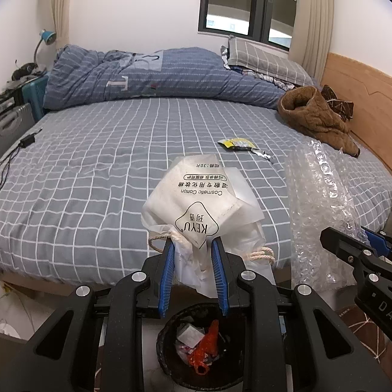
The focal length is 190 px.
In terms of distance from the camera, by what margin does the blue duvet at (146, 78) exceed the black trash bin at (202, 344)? ~35 cm
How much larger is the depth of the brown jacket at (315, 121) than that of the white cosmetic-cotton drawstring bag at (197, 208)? ~57 cm
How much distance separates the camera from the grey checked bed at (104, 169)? ~42 cm
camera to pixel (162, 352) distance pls ~35 cm
